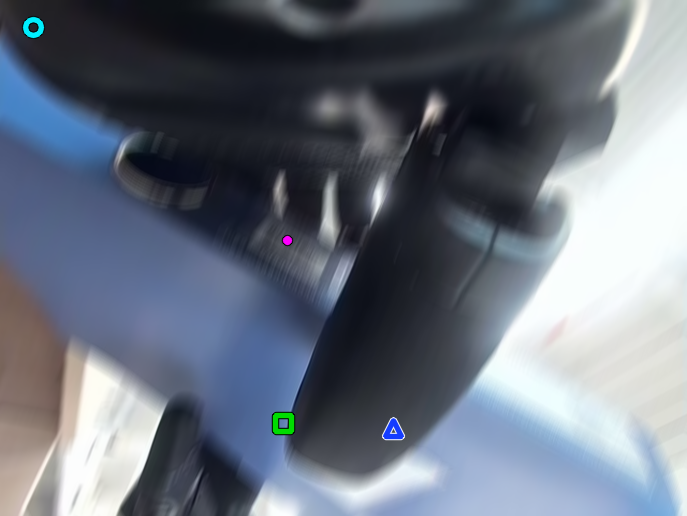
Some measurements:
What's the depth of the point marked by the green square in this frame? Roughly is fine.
6 in
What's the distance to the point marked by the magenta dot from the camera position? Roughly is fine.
4 in
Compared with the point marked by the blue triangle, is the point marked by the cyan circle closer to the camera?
Yes
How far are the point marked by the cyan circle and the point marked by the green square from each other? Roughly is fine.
6 in
